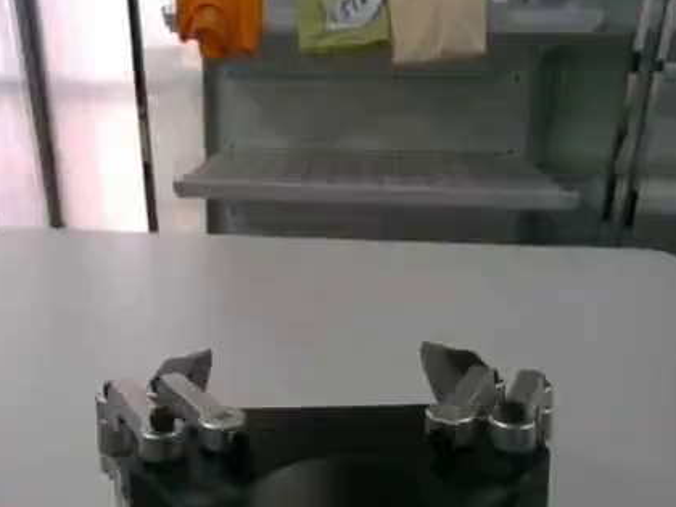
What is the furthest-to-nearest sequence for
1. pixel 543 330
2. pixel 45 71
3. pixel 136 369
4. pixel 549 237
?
pixel 45 71 → pixel 549 237 → pixel 543 330 → pixel 136 369

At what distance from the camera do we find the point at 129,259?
23.33 inches

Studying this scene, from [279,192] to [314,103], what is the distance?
41.9 cm

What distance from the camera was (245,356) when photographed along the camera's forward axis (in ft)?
1.35

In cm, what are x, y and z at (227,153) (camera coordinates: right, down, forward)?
(-31.6, -28.4, 150.0)

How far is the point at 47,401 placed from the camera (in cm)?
34.9

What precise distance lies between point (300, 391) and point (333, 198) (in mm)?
855

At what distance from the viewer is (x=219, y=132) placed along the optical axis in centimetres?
154.2

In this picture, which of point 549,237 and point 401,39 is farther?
point 549,237

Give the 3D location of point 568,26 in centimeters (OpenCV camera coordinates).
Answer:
(46.4, -45.7, 109.0)

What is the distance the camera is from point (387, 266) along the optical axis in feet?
1.96

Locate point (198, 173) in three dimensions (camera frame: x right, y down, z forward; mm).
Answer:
(-341, -196, 1281)

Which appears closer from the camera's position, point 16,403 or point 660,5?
point 16,403

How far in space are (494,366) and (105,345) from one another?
30.8cm

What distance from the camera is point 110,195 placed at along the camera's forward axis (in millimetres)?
1891

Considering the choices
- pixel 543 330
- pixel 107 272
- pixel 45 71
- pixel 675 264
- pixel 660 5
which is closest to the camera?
pixel 543 330

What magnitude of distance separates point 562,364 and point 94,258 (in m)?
0.49

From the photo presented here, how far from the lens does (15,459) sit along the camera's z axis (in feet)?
0.98

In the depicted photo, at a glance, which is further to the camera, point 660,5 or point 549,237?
point 549,237

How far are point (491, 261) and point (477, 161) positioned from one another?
34.68 inches

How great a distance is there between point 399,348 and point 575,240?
0.93m

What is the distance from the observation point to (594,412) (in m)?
0.36

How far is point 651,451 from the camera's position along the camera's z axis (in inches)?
12.95
